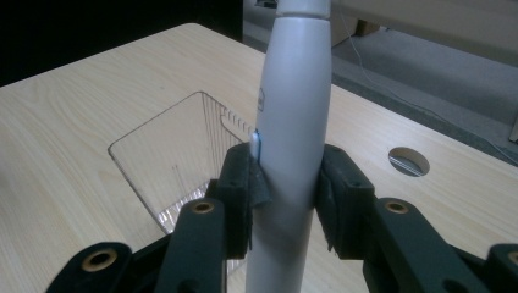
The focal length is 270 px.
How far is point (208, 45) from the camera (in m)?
0.527
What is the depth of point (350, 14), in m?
1.471
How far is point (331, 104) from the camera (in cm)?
41.2
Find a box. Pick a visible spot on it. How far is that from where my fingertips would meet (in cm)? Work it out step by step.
Where the fingertips would meet: pixel (279, 161), depth ≈ 11.2 cm
Box: pixel (177, 159), depth ≈ 25.2 cm
Forward = object depth - fingertip depth = 25.2 - 11.2 = 14.0 cm
Right of the fingertips ≈ -8.5 cm
Down from the fingertips ≈ 0.6 cm
Distance = sqrt(forward^2 + right^2 + down^2) = sqrt(14.0^2 + (-8.5)^2 + 0.6^2) = 16.4 cm
